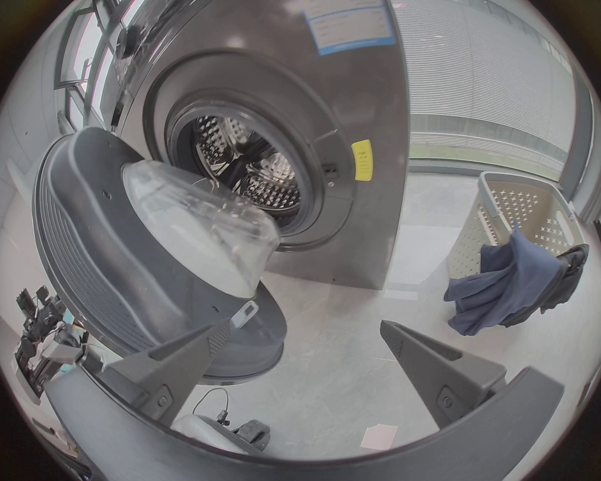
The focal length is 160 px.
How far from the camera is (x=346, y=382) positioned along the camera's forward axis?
383 millimetres

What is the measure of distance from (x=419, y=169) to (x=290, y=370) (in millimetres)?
1127

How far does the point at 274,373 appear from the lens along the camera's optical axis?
460mm

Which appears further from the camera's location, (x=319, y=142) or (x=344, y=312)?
(x=344, y=312)

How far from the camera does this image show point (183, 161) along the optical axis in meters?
0.282

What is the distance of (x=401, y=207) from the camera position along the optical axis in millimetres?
212

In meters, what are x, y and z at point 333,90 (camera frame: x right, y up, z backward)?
(0.031, 0.141, -0.119)

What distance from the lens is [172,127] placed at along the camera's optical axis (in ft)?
0.628

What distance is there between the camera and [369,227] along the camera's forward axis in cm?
26.7

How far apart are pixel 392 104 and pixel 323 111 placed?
0.069m

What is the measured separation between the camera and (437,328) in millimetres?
374

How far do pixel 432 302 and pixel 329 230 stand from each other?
1.470 ft

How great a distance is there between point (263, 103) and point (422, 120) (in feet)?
3.032

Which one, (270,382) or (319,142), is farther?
(270,382)

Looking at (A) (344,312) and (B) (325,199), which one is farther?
(A) (344,312)

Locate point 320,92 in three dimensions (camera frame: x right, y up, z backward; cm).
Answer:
(1.9, 14.3, -12.4)

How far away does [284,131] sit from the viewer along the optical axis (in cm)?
17.7
